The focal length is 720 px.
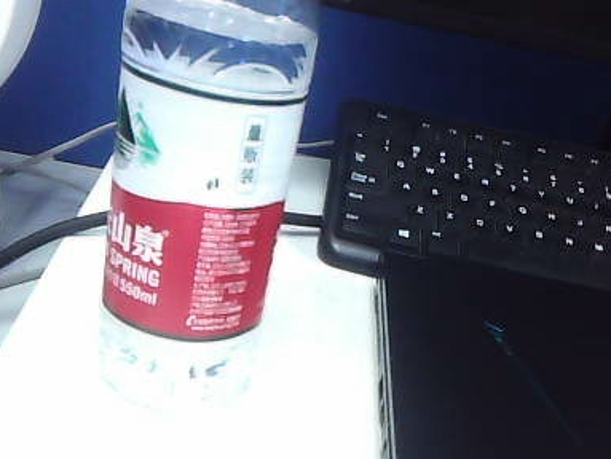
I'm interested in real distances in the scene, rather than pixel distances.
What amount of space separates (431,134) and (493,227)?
88 millimetres

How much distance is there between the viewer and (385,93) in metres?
0.60

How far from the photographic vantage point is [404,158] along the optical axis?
1.584 feet

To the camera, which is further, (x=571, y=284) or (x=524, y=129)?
(x=524, y=129)

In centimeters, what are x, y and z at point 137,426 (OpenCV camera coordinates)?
(-6.2, 7.3, 26.8)

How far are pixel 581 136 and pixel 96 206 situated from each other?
402mm

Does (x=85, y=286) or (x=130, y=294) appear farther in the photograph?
(x=85, y=286)

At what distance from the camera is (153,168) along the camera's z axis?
0.788ft

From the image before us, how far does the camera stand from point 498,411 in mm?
277

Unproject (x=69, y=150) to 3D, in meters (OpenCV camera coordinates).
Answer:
(-0.187, -0.062, 0.580)

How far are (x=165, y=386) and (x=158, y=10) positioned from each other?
133 millimetres

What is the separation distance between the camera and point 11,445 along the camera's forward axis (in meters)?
0.25

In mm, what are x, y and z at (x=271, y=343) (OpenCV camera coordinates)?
(-16, 54, 340)

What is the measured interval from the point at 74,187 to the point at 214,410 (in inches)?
12.17

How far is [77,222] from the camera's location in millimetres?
397

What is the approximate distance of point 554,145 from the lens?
1.700 ft

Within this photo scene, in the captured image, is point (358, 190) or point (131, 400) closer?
point (131, 400)

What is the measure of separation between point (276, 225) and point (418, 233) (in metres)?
0.18

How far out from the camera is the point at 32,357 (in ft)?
0.96

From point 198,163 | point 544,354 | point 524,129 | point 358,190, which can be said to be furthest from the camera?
point 524,129

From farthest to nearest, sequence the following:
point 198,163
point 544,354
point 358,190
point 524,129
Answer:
point 524,129
point 358,190
point 544,354
point 198,163

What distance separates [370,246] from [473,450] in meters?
0.18

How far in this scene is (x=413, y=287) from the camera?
35.9 cm
